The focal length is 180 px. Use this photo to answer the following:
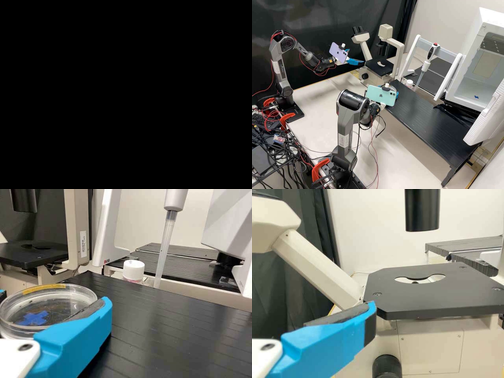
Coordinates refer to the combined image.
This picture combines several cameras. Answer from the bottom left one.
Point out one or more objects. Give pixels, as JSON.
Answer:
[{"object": "clear petri dish", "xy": [80, 301]}]

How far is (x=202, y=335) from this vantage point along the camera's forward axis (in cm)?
18.0

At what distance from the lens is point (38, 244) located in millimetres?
457

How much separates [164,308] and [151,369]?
0.10 meters

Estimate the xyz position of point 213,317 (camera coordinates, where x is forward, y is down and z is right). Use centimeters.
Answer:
(21.7, 4.1, 10.7)

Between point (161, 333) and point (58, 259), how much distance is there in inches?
10.78

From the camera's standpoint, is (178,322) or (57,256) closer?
(178,322)

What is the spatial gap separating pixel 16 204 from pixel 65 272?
0.16 metres

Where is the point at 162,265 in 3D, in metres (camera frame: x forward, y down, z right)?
(0.310, -0.031, 0.064)

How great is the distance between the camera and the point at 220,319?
21.4cm

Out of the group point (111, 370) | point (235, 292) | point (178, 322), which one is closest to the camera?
point (111, 370)

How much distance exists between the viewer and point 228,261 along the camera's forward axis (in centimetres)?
46.8

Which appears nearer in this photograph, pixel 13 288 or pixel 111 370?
pixel 111 370

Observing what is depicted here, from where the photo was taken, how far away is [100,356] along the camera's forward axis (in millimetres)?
143

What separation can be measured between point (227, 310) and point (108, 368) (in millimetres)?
182

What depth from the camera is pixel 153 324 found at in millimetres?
192

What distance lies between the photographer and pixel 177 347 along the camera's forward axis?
0.16m

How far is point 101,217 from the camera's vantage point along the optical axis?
354mm
